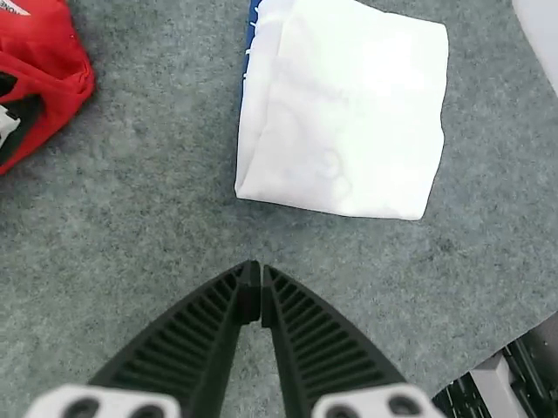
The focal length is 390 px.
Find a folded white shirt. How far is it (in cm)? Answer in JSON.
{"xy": [344, 114], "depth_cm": 28.1}
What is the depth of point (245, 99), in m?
0.28
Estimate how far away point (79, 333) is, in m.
0.27
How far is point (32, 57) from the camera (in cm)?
27.0
